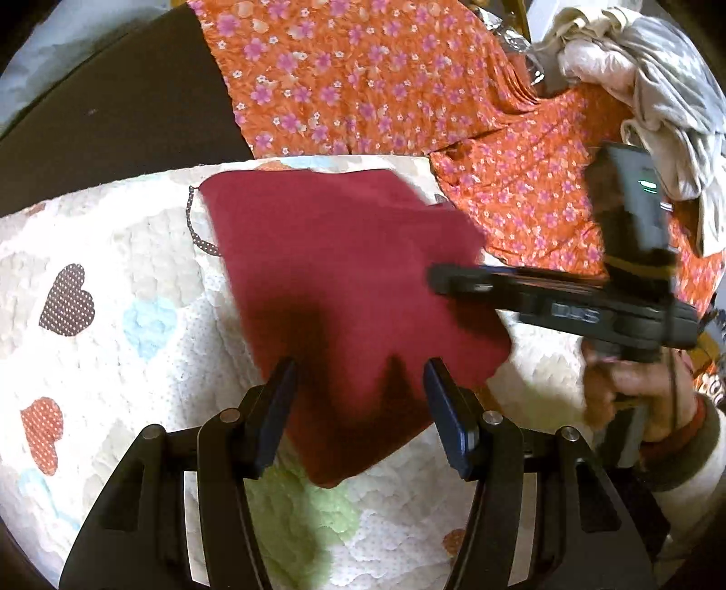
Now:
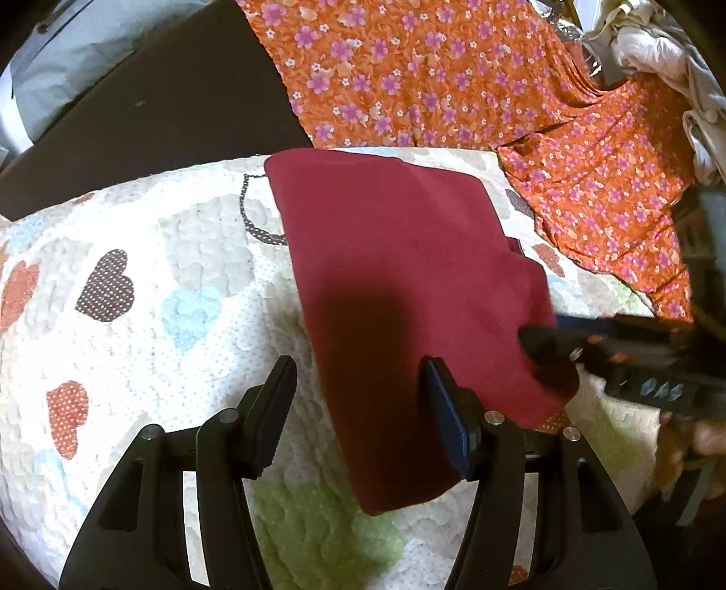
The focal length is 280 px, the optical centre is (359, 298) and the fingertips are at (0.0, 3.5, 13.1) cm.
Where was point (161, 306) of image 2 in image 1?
[121, 318]
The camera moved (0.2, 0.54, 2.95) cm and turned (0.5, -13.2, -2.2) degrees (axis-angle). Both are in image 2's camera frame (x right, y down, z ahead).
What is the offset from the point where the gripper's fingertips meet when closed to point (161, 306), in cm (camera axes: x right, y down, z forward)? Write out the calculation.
Same point in image 1: (121, 318)
Lens distortion: too large to triangulate
Depth ≈ 17.8 cm
Right of the camera ≈ -15.4 cm
Down from the camera ≈ 0.6 cm
From the fingertips = (right, down, depth) − fingertips = (-15.4, 0.6, 17.8) − (0.0, 3.5, 13.1) = (-15.4, -2.9, 4.7) cm
Between the fingers? no
